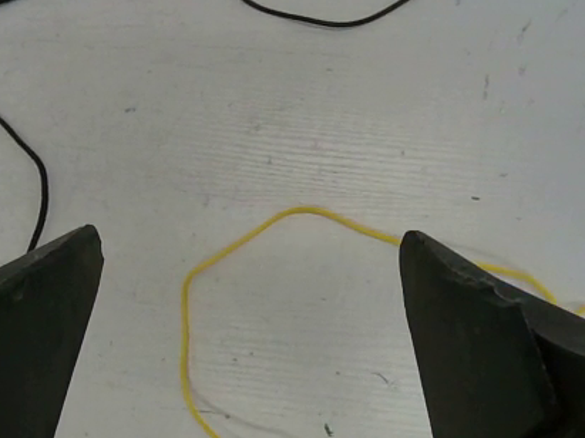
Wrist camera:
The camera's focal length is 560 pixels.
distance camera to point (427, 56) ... 13.5 inches
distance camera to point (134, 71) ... 13.8 inches
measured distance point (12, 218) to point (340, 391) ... 9.3 inches
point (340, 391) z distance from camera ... 13.6 inches
